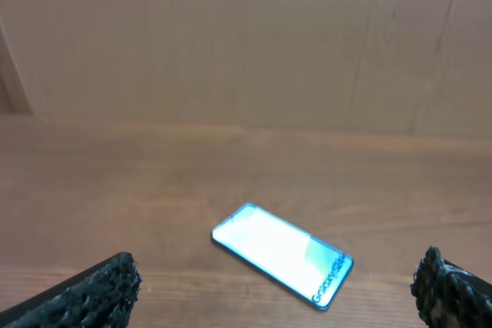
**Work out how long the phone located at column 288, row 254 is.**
15.4 cm.

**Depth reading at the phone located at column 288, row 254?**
32.8 cm.

